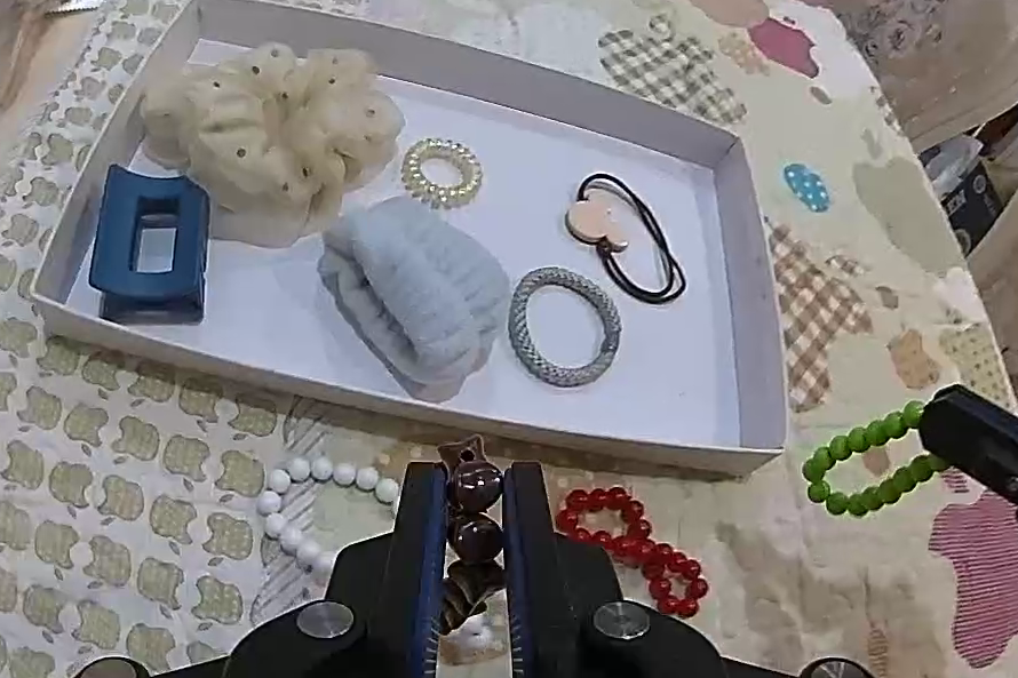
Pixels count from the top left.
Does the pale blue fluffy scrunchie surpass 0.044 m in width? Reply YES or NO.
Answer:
YES.
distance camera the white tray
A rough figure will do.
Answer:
The white tray lies at roughly 0.34 m from the camera.
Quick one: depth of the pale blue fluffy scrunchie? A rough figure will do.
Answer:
From the viewpoint of this photo, the pale blue fluffy scrunchie is 0.28 m away.
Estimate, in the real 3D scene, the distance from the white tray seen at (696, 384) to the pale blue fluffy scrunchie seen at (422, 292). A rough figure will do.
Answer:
A straight line from the white tray seen at (696, 384) to the pale blue fluffy scrunchie seen at (422, 292) would be 0.15 m long.
